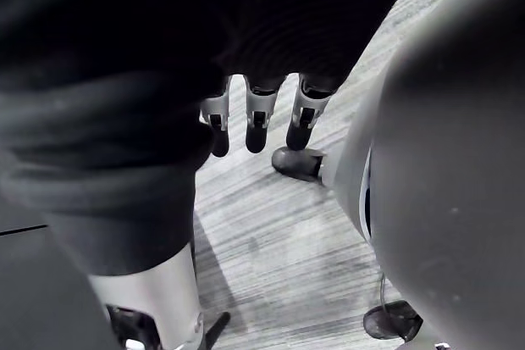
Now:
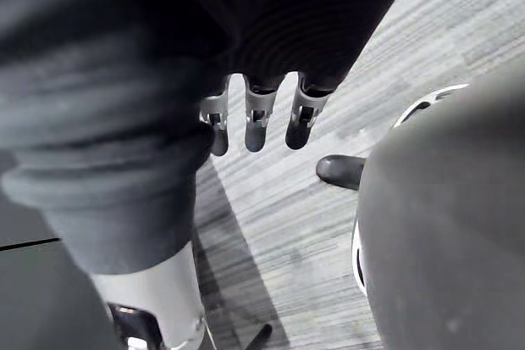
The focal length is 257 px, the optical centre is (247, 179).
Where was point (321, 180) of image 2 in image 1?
[276, 171]
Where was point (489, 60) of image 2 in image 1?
hidden
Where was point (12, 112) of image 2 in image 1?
on the gripper
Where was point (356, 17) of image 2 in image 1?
on the gripper
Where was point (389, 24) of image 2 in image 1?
hidden
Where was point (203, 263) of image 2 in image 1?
hidden
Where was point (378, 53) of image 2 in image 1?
hidden
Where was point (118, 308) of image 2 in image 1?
on the gripper
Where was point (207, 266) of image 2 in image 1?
hidden
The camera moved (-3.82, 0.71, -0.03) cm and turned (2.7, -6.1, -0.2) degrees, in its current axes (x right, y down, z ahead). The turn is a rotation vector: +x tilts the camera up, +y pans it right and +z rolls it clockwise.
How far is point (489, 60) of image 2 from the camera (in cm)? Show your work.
Same point in image 1: hidden, so can't triangulate
Estimated depth ≈ 45.2 cm
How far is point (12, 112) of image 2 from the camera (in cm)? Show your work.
Same point in image 1: it moves with the camera, so can't triangulate
Estimated depth ≈ 4.3 cm
